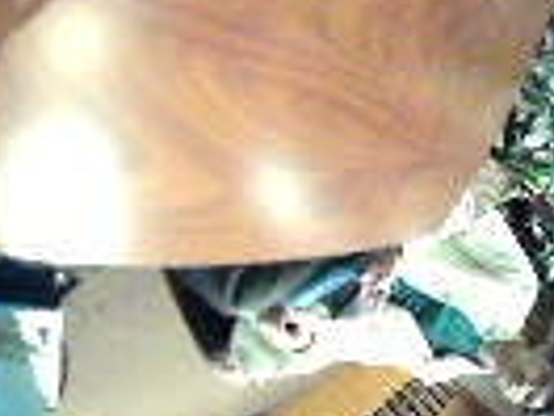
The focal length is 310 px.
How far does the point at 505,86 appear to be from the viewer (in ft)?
1.061

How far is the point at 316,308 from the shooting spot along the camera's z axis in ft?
2.346

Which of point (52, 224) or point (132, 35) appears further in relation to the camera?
point (52, 224)

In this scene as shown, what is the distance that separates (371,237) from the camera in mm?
313

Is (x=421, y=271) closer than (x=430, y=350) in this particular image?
Yes

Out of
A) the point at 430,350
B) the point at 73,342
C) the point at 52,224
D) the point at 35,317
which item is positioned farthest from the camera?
the point at 73,342

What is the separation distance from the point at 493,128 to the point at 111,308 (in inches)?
61.43

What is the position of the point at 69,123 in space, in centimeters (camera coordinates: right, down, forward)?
(-7.7, -2.6, 10.0)

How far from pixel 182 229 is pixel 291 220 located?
0.253ft

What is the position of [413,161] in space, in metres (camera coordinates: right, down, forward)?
(0.123, -0.037, 0.271)

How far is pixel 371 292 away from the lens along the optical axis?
778mm

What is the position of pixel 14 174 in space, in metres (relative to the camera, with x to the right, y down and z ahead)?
(-0.101, -0.006, 0.100)

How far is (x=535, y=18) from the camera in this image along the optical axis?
282mm

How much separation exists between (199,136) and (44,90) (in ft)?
0.218

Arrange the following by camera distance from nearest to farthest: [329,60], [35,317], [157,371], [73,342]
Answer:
[329,60] → [35,317] → [73,342] → [157,371]

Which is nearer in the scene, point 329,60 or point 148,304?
point 329,60

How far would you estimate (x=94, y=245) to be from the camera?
142 mm

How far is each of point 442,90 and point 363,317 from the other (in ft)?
2.231

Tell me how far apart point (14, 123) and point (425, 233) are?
45.7 centimetres

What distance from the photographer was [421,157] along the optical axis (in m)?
0.276

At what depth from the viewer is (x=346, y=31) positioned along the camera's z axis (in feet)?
0.460

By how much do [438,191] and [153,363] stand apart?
6.754 feet

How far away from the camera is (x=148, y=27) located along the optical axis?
3.65 inches
